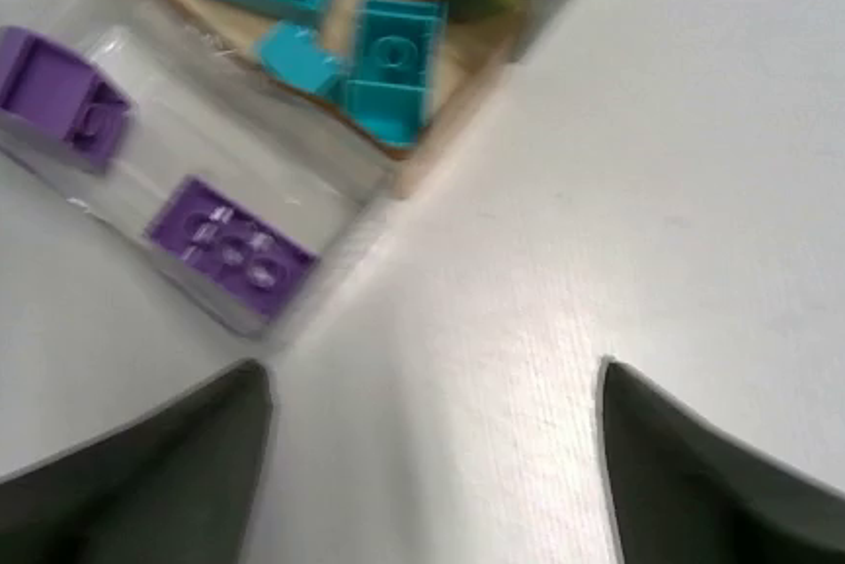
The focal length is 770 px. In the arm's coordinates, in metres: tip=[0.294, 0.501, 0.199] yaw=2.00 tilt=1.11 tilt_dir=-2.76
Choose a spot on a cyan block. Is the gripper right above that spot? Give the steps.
Cyan block: at (293, 57)
Going straight down, the gripper lands at: (414, 423)
Error right in the picture: about -0.053 m
Error up in the picture: about 0.141 m
Picture right, in the arm's axes = (cos(yaw), sin(yaw)) = (cos(2.00), sin(2.00)) = (-0.416, 0.909)
Picture up, in the arm's axes = (-sin(yaw), cos(yaw)) = (-0.909, -0.416)
Move = error right * picture right + error up * picture up = -0.053 * (-0.416, 0.909) + 0.141 * (-0.909, -0.416) = (-0.106, -0.107) m
New position = tip + move = (0.294, 0.501) + (-0.106, -0.107) = (0.188, 0.394) m
Distance to move = sqrt((-0.106)^2 + (-0.107)^2) = 0.151 m
Lined up (within 0.02 m)? 0.151 >= 0.02, so no
